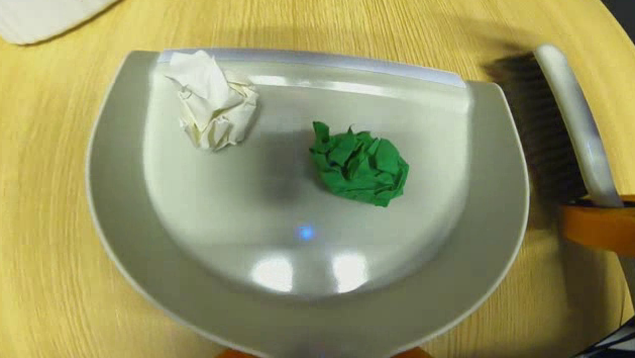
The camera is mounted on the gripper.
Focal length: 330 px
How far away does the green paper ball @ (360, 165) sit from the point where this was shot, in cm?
Approximately 14.8 centimeters.

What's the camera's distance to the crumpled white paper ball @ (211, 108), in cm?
The crumpled white paper ball @ (211, 108) sits about 14.5 centimeters away.

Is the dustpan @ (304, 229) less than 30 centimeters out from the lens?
yep

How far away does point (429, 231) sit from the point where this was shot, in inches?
It's 6.1 inches away.

